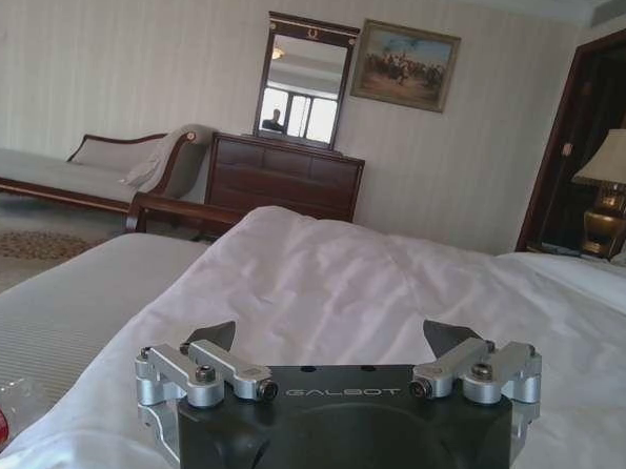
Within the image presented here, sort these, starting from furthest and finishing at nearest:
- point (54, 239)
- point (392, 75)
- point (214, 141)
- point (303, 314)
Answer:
point (392, 75) > point (214, 141) > point (54, 239) > point (303, 314)

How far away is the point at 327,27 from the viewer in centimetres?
326.4

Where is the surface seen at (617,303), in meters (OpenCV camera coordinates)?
(0.893, 0.203, 1.220)

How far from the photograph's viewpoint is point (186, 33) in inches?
130.98

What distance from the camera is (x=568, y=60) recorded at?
3402mm

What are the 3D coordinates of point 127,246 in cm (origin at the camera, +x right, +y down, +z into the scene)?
(-63.9, 4.2, 142.0)

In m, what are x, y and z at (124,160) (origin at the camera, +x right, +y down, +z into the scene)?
(-1.544, -0.607, 3.372)

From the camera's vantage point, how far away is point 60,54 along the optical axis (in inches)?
131.40

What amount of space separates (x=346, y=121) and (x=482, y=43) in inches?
49.47

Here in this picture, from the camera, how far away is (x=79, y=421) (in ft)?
1.06

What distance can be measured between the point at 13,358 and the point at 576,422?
0.89m

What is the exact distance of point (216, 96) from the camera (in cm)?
342.5

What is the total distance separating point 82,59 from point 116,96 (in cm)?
38.4

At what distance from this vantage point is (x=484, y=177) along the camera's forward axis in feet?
11.76

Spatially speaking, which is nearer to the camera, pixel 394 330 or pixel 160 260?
pixel 394 330

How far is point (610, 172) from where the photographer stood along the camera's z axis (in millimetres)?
2230

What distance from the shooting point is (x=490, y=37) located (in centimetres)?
336.3

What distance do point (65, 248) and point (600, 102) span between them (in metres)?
3.99

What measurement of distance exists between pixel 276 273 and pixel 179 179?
2.39 meters

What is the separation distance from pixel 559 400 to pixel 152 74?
360.9 centimetres

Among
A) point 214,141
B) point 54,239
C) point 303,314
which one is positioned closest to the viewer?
point 303,314

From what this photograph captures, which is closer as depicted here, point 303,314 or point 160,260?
point 303,314

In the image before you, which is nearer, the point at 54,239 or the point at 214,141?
the point at 54,239
